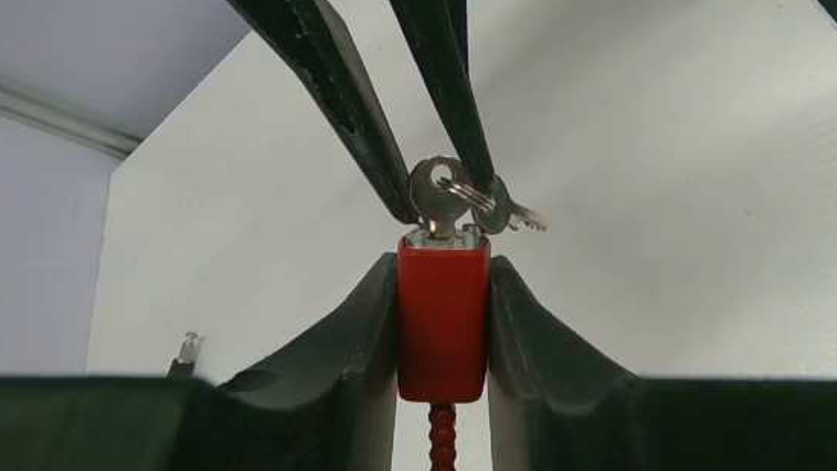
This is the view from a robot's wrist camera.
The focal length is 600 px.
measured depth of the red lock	11.3 cm
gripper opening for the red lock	1.6 cm
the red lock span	3.0 cm
